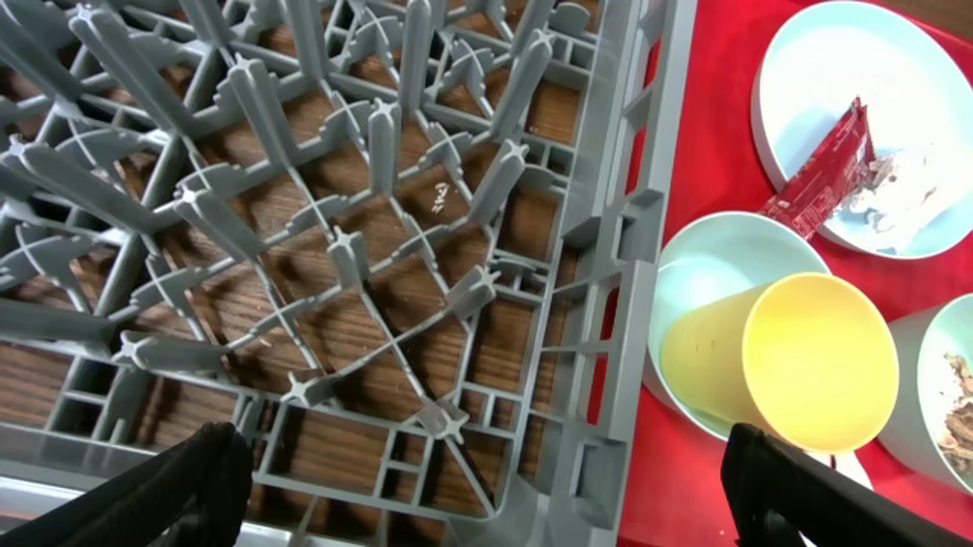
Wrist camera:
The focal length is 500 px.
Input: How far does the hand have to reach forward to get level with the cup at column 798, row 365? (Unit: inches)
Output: 5 in
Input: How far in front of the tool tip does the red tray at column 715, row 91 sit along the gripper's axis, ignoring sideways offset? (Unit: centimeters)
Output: 28 cm
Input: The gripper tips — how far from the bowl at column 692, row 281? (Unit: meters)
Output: 0.24 m
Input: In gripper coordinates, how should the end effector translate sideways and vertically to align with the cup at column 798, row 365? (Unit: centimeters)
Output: Right by 15 cm, down by 7 cm
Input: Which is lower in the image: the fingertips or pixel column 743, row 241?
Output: The fingertips
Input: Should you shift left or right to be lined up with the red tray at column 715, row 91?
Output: Right
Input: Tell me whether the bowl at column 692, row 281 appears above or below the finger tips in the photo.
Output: Above
